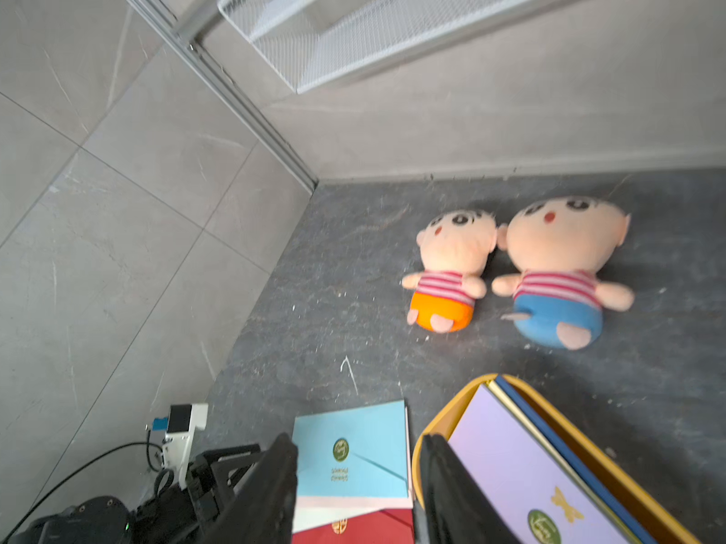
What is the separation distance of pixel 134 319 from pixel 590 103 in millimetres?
893

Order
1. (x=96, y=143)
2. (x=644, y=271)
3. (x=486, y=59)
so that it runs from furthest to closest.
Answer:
(x=96, y=143) → (x=486, y=59) → (x=644, y=271)

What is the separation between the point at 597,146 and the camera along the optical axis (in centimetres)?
43.8

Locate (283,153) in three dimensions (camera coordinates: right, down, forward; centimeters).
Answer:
(-21.9, -30.2, 83.7)

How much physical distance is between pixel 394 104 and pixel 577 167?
310 mm

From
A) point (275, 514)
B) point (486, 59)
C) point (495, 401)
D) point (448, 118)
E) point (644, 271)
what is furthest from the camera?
point (448, 118)

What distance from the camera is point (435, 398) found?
1.388ft

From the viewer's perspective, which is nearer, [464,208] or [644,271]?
[644,271]

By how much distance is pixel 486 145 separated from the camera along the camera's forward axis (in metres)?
0.524

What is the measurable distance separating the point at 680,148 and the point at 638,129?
2.21 inches

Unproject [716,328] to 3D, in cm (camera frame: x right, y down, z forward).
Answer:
(35.3, 5.3, 30.4)

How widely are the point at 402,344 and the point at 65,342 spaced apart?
2.134 ft

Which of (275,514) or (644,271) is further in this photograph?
(644,271)

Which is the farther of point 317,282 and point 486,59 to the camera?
point 317,282

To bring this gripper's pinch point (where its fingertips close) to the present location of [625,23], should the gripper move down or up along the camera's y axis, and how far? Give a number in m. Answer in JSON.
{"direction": "up", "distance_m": 0.293}

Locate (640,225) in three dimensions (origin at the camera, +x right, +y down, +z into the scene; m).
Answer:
(0.346, -0.054, 0.379)

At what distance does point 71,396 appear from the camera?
60.8 centimetres

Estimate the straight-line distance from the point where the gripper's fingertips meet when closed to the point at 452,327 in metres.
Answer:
0.334

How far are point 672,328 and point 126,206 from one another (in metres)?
0.893

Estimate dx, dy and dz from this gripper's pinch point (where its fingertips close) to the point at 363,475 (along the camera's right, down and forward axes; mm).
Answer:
(0, 218, 336)

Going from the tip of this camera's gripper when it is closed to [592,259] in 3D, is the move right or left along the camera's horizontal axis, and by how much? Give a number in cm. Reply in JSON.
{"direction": "right", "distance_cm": 24.3}

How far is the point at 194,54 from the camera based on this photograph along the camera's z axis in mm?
657

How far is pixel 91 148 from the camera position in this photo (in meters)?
0.581

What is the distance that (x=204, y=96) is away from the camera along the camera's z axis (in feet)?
2.316

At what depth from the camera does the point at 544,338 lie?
327mm

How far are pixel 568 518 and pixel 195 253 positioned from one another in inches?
31.09

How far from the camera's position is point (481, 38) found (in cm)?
39.1
